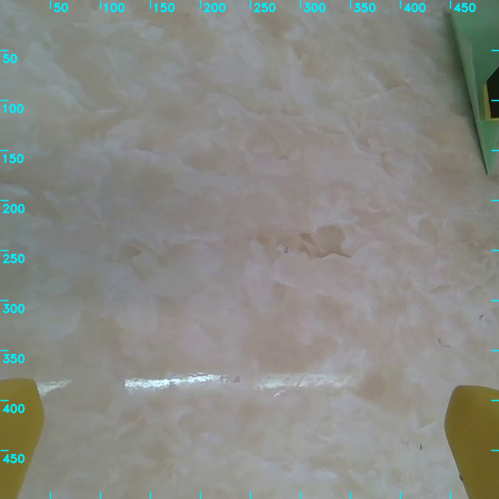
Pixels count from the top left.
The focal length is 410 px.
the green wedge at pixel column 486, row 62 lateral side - right
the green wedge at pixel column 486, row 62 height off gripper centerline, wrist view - up: 6.6 centimeters
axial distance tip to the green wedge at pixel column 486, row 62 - 32.7 centimeters
